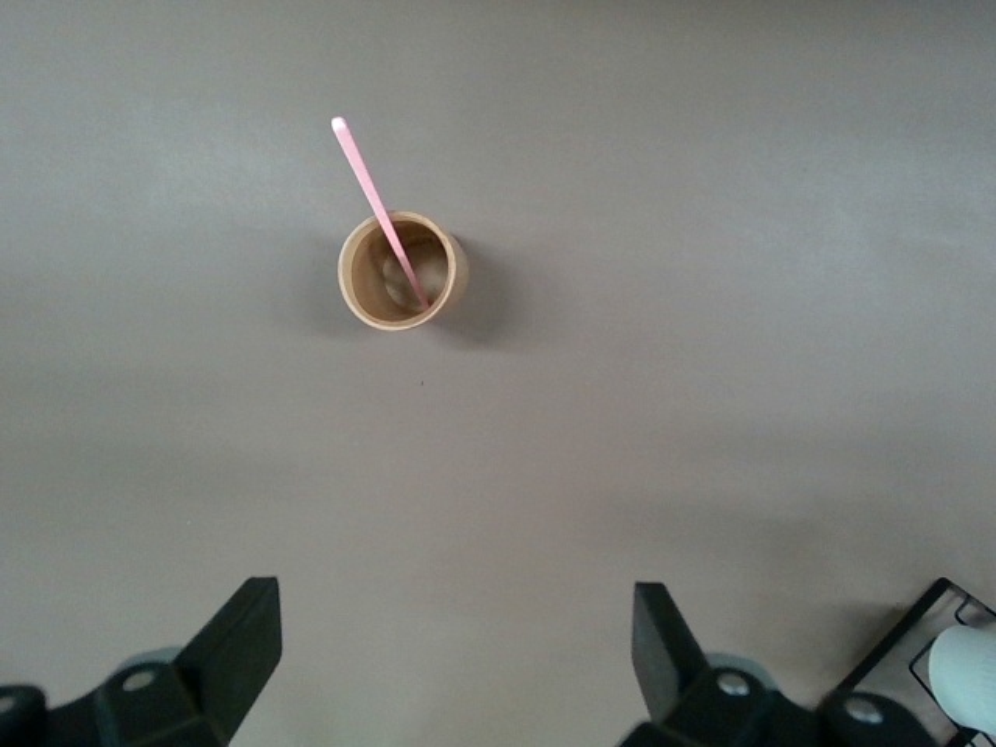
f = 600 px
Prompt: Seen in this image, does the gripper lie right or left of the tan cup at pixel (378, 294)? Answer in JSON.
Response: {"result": "right"}

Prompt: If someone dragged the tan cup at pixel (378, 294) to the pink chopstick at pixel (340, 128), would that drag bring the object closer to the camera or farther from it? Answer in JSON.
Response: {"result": "closer"}

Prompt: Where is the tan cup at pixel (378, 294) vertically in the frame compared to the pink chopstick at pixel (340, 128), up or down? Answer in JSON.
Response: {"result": "down"}

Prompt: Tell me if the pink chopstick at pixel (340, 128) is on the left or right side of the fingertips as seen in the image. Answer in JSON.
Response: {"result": "left"}

